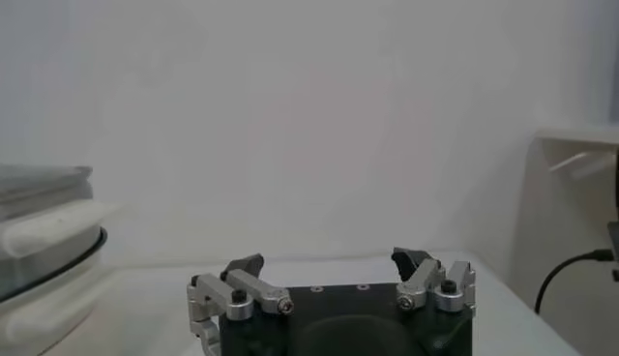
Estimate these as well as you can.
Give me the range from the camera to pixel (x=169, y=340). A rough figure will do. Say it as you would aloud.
forty centimetres

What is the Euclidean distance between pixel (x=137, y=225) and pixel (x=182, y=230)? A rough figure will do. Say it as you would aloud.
nine centimetres

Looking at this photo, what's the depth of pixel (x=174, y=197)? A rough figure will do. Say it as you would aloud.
sixty centimetres

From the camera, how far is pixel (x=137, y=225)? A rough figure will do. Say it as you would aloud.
sixty-one centimetres

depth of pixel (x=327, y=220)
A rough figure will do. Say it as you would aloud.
fifty-nine centimetres

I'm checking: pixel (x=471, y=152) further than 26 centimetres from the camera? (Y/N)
Y

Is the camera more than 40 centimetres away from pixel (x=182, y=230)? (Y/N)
Y

